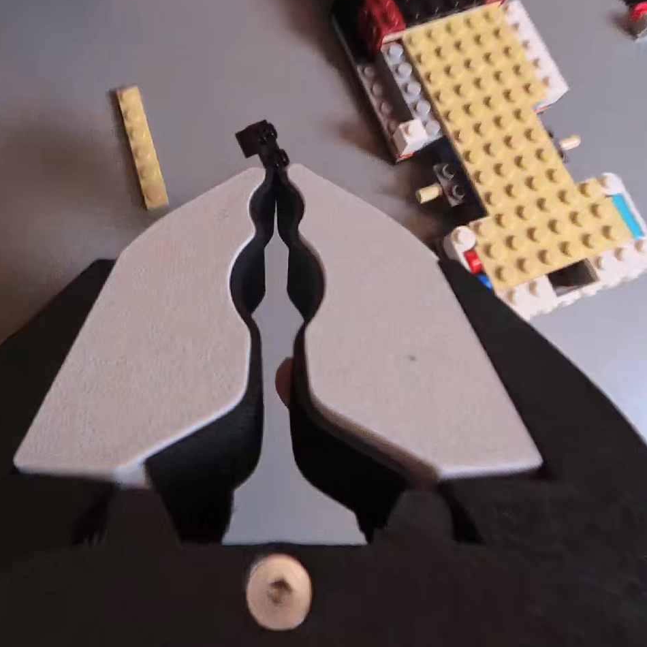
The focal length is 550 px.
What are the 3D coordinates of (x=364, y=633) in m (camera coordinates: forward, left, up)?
(0.054, -0.003, -0.025)

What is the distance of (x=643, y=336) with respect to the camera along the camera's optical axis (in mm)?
209

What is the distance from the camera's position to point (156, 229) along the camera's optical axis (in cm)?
10.0

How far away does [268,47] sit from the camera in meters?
0.20

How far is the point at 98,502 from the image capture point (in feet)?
0.21

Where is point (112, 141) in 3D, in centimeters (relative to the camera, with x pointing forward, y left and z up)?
(19.0, 8.0, 7.0)

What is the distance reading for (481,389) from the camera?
0.257 ft

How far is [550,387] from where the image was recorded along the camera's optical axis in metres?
0.08

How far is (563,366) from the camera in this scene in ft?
0.27

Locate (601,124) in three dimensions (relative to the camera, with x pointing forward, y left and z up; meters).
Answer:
(0.213, -0.108, 0.082)

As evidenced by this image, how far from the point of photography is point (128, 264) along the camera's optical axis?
0.302 ft

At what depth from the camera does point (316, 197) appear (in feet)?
0.36
